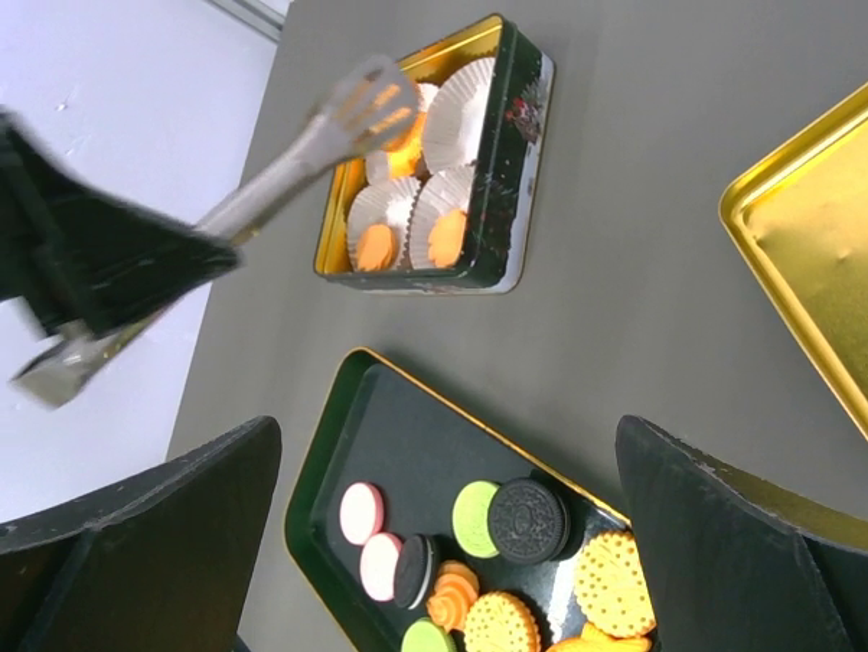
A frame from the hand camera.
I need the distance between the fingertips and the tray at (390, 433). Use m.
about 0.287 metres
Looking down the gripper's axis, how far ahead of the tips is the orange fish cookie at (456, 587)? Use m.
about 0.028 metres
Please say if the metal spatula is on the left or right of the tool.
left
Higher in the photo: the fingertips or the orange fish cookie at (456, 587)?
the fingertips
